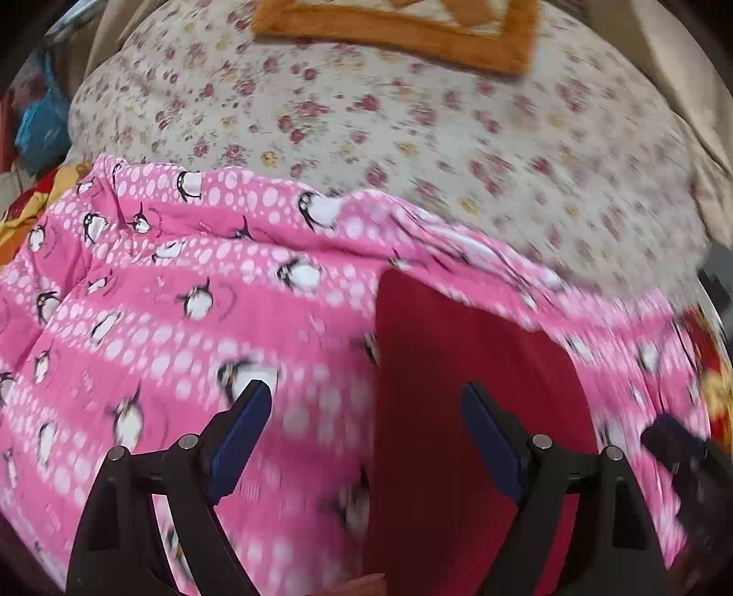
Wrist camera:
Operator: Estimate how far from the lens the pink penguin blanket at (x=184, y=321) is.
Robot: 22.4 cm
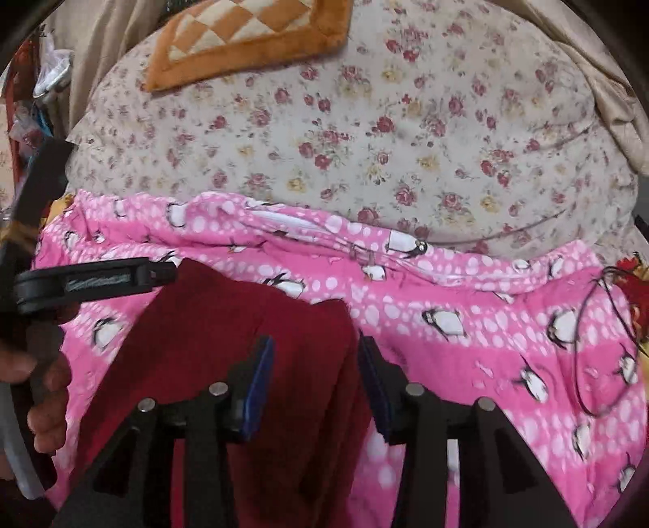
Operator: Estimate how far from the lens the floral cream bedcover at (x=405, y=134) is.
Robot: 27.5 cm
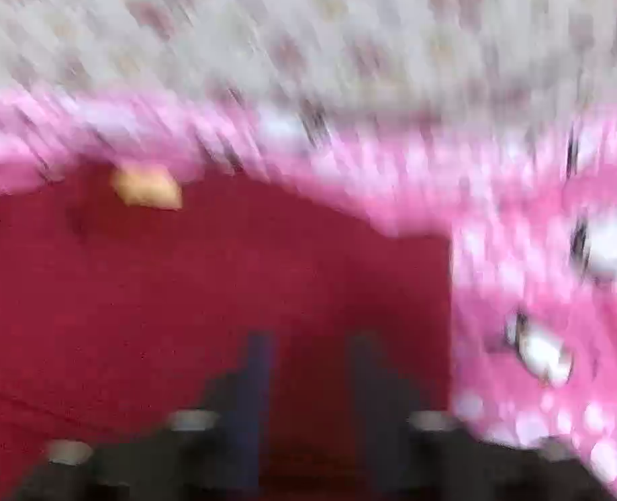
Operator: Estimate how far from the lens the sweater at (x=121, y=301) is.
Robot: 21.3 cm
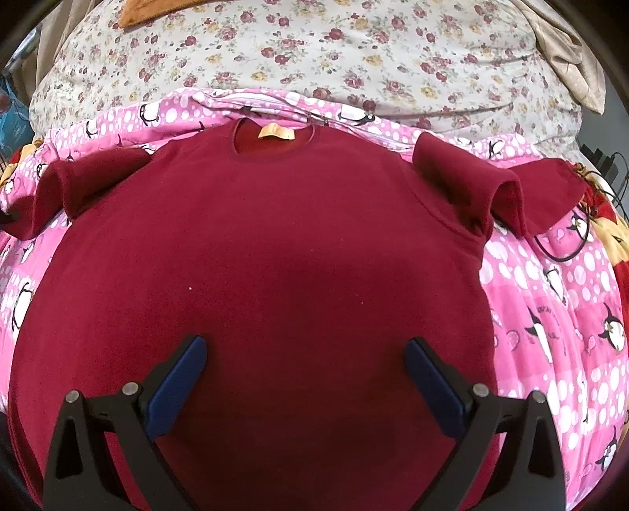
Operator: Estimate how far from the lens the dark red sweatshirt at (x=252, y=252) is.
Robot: 14.7 cm
